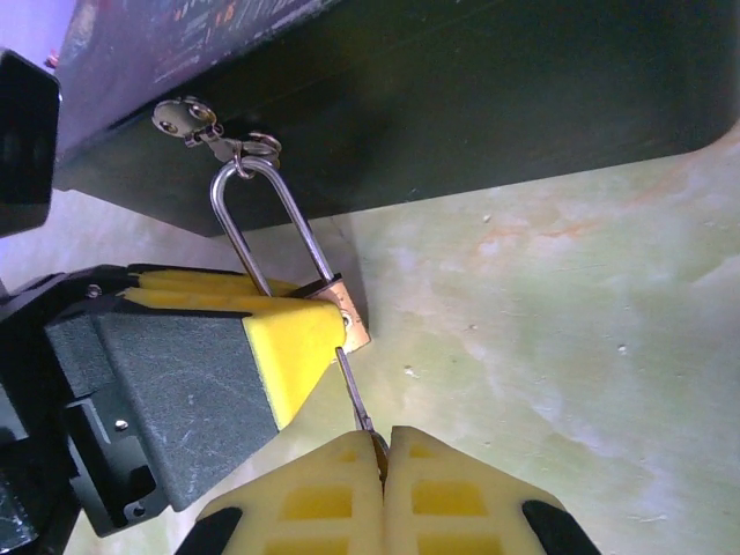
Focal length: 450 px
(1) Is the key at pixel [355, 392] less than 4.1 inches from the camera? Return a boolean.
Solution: False
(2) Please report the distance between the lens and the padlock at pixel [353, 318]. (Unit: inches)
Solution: 6.1 inches, roughly.
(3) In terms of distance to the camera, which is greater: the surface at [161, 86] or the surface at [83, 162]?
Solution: The surface at [83, 162] is more distant.
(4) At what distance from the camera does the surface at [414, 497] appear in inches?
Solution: Approximately 2.7 inches.
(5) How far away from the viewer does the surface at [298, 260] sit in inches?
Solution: Its depth is about 7.8 inches.
